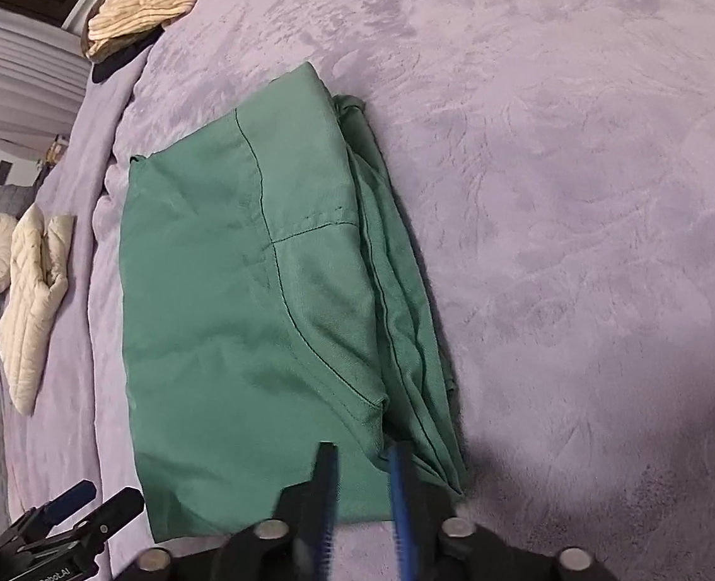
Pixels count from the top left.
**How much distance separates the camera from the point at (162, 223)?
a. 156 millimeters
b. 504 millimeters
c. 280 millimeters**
c.

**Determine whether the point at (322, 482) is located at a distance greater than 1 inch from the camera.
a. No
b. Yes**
b.

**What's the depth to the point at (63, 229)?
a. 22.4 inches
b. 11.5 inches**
a.

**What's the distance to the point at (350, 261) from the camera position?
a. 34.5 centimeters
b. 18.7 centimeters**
b.

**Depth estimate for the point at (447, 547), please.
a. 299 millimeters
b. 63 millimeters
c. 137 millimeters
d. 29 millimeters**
b.

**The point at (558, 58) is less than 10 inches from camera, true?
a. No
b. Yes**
b.

